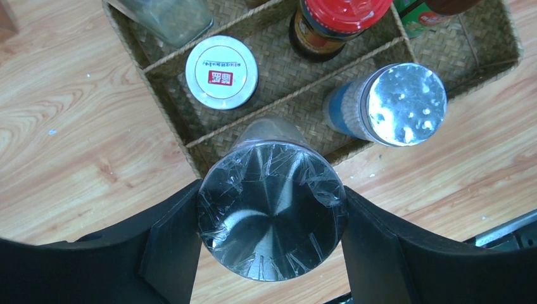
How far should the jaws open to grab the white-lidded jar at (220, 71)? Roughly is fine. ~0.06 m
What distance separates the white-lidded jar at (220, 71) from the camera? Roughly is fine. ~0.23 m
